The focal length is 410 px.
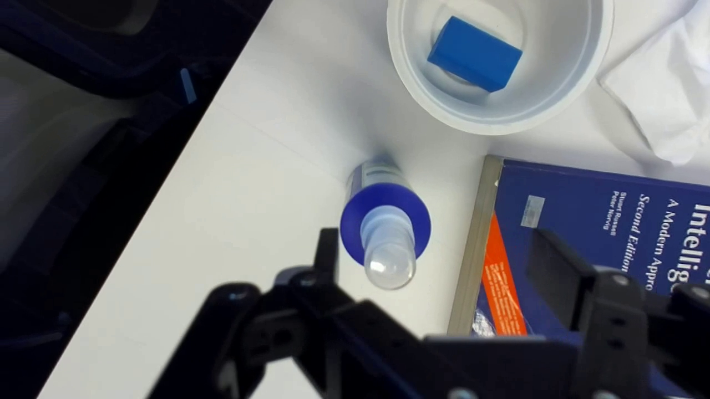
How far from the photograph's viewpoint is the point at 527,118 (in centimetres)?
30.0

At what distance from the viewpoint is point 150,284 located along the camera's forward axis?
391 mm

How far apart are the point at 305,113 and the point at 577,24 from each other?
22.6 cm

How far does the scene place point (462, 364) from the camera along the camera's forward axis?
0.09m

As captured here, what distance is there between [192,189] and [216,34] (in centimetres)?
93.2

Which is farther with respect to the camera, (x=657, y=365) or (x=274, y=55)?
(x=274, y=55)

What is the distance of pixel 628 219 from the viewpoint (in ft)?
1.09

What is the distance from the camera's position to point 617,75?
343 mm

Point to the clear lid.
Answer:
(390, 261)

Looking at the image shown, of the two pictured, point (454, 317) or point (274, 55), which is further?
point (454, 317)

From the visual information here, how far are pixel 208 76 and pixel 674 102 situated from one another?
1.11 meters

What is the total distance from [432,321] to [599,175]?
198 millimetres

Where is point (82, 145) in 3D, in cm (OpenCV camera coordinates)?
(-36.2, -7.3, 53.5)

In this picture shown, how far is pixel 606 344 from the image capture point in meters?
0.09

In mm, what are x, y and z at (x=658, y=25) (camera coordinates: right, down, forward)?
(250, -147, 339)

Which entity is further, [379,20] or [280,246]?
[280,246]

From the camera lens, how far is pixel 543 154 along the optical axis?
14.29 inches

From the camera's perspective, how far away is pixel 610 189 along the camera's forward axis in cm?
32.8

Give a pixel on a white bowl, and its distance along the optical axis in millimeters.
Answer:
(493, 124), 301 millimeters
